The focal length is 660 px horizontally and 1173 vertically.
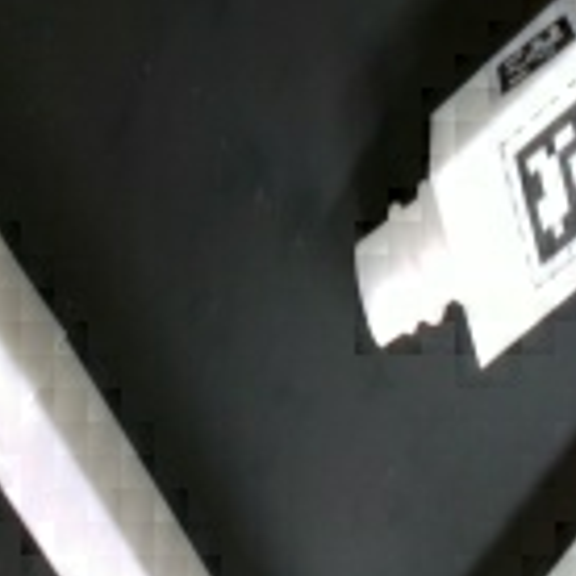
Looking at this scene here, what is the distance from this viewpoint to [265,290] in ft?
0.719

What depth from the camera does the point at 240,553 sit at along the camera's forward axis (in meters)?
0.234

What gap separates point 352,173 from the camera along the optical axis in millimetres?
214

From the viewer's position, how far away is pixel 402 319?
20.1 cm

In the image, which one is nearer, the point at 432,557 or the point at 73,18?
the point at 73,18

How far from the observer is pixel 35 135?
8.25 inches

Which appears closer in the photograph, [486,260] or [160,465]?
[486,260]

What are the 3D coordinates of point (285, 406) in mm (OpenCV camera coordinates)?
(-1, 23, 226)

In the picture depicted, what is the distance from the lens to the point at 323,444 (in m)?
0.228

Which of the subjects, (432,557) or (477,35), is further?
(432,557)

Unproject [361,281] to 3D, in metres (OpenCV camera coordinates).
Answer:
(0.022, -0.001, 0.200)

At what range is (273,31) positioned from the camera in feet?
0.677

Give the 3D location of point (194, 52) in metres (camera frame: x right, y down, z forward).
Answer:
(-0.029, -0.042, 0.207)

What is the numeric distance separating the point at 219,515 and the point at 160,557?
2.5 cm

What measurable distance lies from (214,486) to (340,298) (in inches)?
2.27

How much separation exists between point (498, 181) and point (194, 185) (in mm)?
93

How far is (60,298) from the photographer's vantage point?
0.716ft

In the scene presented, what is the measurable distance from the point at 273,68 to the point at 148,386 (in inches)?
2.91

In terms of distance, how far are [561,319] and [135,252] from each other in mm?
142

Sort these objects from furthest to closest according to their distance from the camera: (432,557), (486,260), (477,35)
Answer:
(432,557) → (477,35) → (486,260)

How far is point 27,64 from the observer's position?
20.6 cm

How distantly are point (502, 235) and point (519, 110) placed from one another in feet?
0.063

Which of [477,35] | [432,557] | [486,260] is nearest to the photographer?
[486,260]
